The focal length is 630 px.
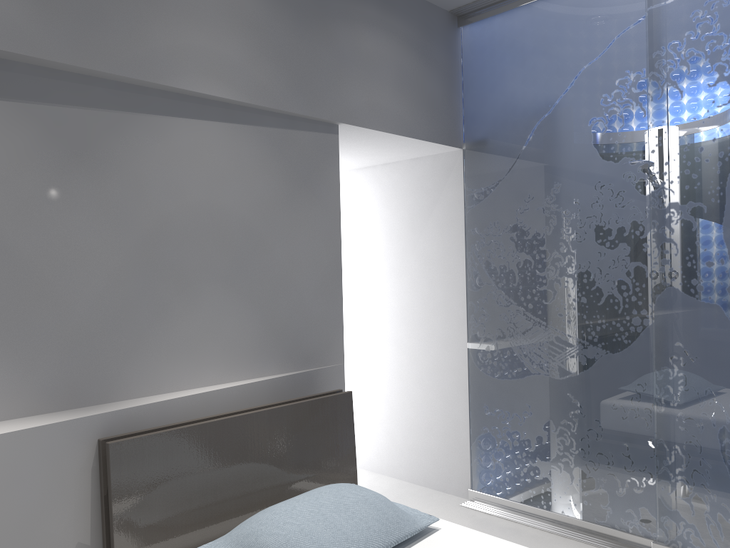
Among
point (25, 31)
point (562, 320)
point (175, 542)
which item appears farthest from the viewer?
point (562, 320)

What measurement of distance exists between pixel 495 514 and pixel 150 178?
2.45 meters

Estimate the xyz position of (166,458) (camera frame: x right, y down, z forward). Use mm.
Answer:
(-643, 597, 2049)

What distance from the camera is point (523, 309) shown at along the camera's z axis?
3.31 meters

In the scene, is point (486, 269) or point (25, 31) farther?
point (486, 269)

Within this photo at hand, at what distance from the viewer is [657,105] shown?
279 centimetres

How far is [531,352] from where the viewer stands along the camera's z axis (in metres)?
3.29

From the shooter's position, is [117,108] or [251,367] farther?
[251,367]

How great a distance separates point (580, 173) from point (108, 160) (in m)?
2.13

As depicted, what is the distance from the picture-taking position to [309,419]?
8.12 ft

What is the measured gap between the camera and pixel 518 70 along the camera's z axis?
3302 mm

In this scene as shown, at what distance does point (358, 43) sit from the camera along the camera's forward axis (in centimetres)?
297

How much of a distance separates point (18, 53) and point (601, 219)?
2.47 metres

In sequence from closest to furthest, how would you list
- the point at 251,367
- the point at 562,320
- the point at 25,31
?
the point at 25,31 < the point at 251,367 < the point at 562,320

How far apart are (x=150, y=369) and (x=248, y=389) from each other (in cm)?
39

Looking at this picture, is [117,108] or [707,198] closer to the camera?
[117,108]

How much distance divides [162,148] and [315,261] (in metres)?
0.83

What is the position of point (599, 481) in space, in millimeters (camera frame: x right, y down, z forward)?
(1127, 1000, 3043)

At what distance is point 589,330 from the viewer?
10.0 feet

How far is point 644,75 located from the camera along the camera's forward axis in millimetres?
2850

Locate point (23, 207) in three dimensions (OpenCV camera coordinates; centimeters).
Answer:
(-106, -21, 196)

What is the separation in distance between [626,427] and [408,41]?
2168mm

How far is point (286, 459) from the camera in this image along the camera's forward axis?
2.38 meters
